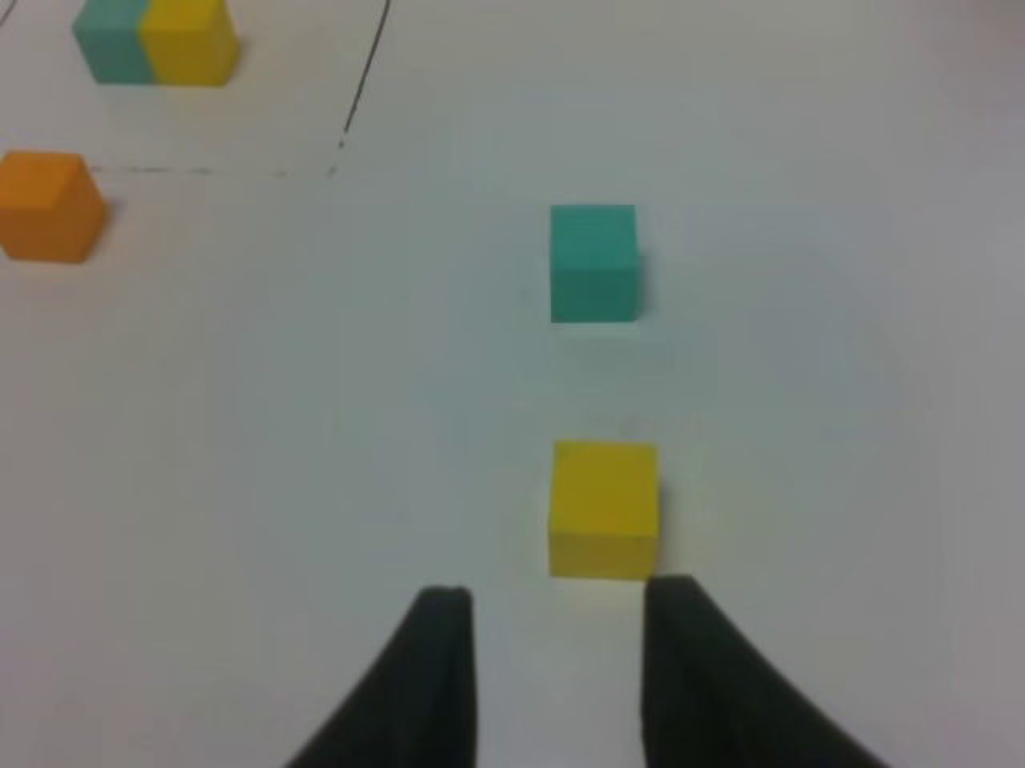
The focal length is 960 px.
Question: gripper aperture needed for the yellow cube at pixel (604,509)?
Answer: Approx. 3.8 cm

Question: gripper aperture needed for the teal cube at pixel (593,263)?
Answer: Approx. 3.8 cm

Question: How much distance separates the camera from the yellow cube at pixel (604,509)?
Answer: Approx. 34.2 cm

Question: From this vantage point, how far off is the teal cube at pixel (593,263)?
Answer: Approx. 41.2 cm

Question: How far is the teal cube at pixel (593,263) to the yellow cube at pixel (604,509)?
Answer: Approx. 11.9 cm

